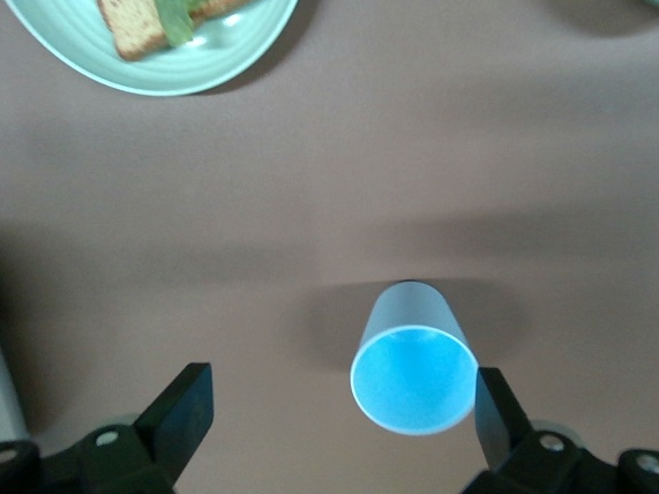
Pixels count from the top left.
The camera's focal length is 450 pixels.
Prompt: Along the approach direction, how far is the blue cup at pixel 413,367 past the fingertips (m)? Digits only.
Response: 0.157

Prompt: Do we move right or left to line up with the blue cup at pixel 413,367?
Response: right

